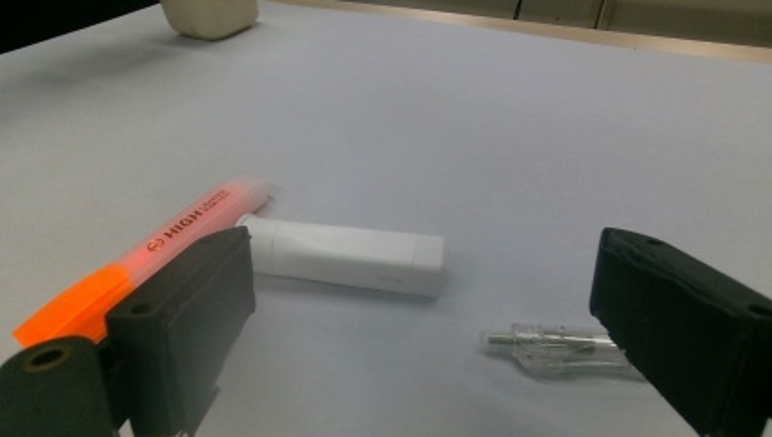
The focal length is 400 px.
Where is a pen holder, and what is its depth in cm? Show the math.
Location: (210, 20)
Opposite edges: (166, 20), (255, 20)
Apparent size = 255 - 166 = 89 px
True size ≈ 9.4 cm
Distance = focal length × true size / apparent size = 400 × 9.4 / 89 = 42.2 cm
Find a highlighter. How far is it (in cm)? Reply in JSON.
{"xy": [71, 315], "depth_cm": 15.1}
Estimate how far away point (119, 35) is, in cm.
45.8
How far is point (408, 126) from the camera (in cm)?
26.7
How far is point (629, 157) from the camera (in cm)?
22.8
